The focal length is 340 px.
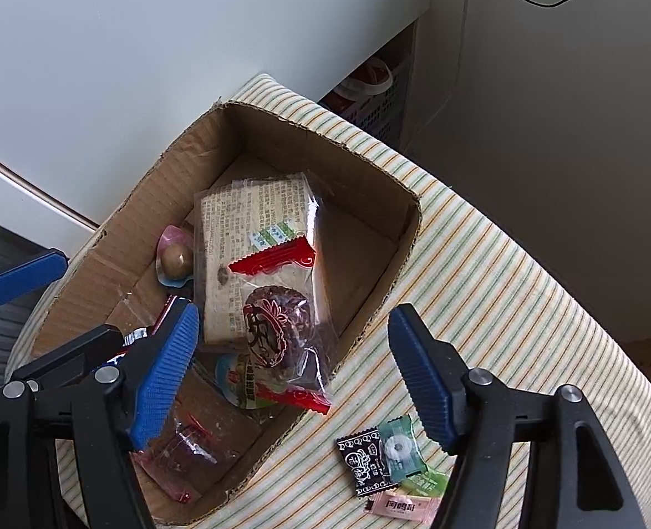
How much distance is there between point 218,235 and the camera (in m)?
0.213

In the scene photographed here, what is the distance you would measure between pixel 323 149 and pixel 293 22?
0.649 ft

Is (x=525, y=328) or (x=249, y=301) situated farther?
(x=525, y=328)

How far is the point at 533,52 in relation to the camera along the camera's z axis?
0.383m

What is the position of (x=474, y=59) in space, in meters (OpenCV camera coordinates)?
(0.278, -0.349, 0.484)

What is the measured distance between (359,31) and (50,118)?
15.37 inches

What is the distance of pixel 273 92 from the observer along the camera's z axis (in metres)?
0.293

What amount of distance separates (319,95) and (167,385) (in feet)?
1.427

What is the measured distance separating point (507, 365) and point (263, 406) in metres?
0.169

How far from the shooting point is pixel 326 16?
0.316 metres

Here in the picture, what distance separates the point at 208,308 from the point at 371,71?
567 mm

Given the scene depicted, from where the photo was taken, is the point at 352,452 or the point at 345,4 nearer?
the point at 352,452

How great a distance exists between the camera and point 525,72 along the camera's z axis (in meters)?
0.427

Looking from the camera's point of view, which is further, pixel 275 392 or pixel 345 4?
pixel 345 4

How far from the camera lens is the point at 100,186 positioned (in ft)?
0.821

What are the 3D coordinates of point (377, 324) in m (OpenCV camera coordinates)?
(0.036, 0.041, 0.230)

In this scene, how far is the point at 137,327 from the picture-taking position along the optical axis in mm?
234

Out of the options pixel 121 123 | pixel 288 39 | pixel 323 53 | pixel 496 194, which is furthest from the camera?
pixel 496 194

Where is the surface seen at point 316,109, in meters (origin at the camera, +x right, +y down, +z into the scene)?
(-0.006, -0.135, 0.277)

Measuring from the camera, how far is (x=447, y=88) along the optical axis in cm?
60.1

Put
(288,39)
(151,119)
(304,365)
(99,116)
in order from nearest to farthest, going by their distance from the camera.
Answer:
(304,365) → (99,116) → (151,119) → (288,39)

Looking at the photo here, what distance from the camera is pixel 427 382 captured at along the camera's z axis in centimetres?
8.5

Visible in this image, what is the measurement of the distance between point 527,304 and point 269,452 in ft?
0.652
